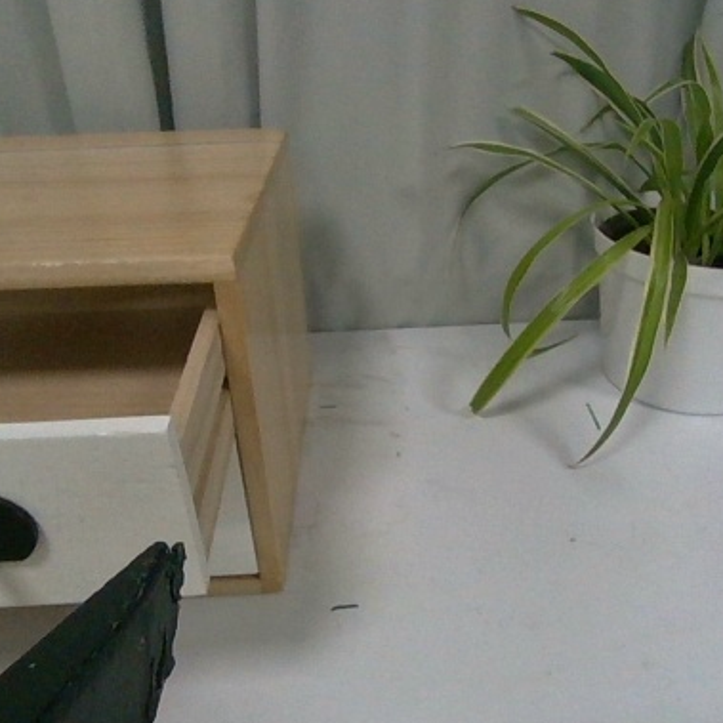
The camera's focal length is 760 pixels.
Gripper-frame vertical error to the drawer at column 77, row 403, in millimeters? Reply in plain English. The TCP, moving up or down in the tool frame to center on the drawer at column 77, row 403, needs to go 135 mm down.
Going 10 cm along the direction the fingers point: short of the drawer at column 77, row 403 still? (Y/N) Y
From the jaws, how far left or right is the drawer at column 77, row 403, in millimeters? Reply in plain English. The lateral offset of the drawer at column 77, row 403 from the gripper fingertips is 173 mm to the left.
